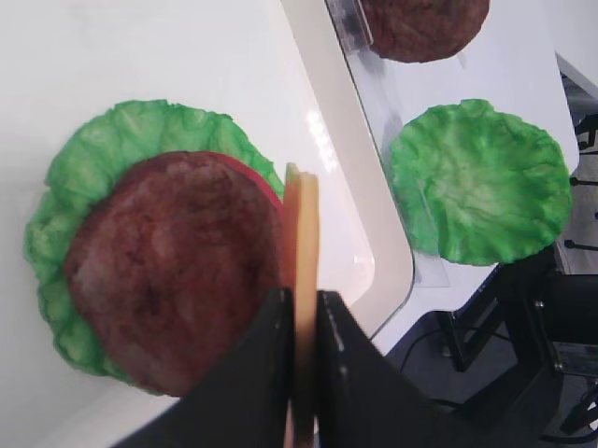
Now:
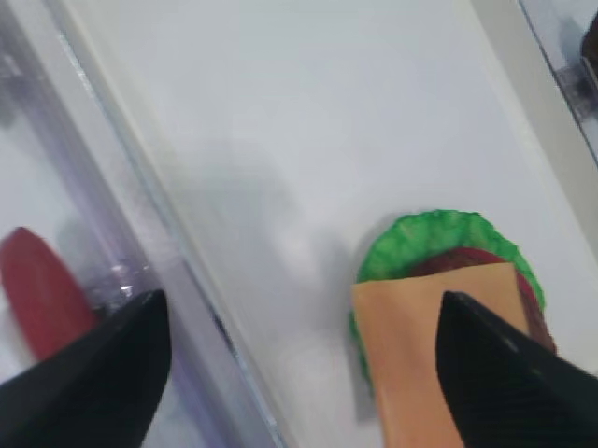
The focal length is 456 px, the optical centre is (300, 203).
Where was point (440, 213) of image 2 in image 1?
[181, 107]
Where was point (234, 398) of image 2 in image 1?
out of view
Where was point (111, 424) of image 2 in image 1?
on the gripper
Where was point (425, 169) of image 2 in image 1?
[172, 64]
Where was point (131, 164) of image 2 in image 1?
out of view
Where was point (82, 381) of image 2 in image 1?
on the gripper
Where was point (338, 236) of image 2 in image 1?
[31, 126]
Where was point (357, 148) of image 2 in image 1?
[73, 12]
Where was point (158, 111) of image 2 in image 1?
out of view
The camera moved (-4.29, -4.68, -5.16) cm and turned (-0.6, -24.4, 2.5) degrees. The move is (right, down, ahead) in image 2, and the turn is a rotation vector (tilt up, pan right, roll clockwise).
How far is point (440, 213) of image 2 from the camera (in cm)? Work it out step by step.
In image 1: (181, 107)
Lens distortion: small
Without the rotation = (181, 107) rotated by (0.6, 24.4, -2.5) degrees = (374, 105)
Shift in y = 105 − 213 = -108 px
Pixels from centre = 105 − 203 = -98 px
Depth = (focal length × move down − pixels from centre × move ahead) ÷ shift = (456 × (-4.68) − (-98) × (-5.16)) ÷ (-108) = (-2134.08 − 505.68) ÷ (-108) = -2639.76 ÷ (-108) = 24.4 cm
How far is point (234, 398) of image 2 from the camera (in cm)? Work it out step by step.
In image 1: out of view, so can't triangulate
Depth by eye ≈ 22.7 cm
